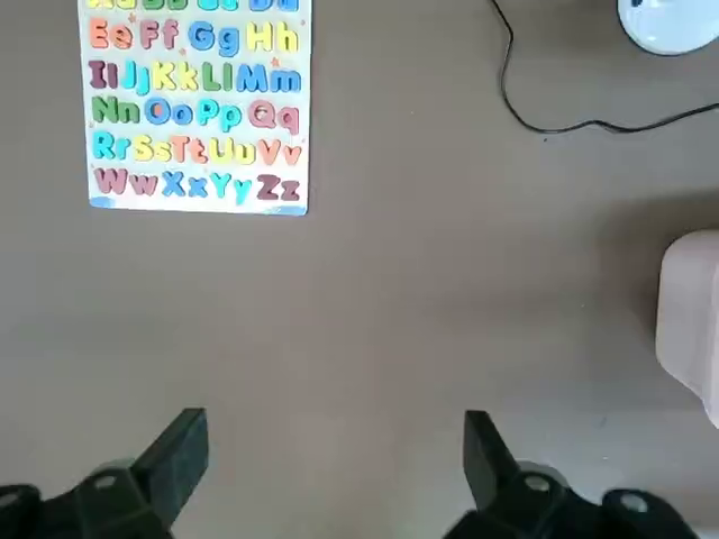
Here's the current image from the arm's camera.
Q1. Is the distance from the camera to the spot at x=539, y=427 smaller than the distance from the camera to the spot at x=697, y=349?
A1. No.

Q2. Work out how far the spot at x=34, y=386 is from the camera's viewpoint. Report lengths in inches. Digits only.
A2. 25.4

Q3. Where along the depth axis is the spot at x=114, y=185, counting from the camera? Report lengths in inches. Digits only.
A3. 23.0

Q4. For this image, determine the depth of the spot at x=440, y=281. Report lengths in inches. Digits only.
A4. 23.1

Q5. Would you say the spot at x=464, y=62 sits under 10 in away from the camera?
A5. No.

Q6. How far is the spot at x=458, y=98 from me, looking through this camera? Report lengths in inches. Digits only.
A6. 21.4

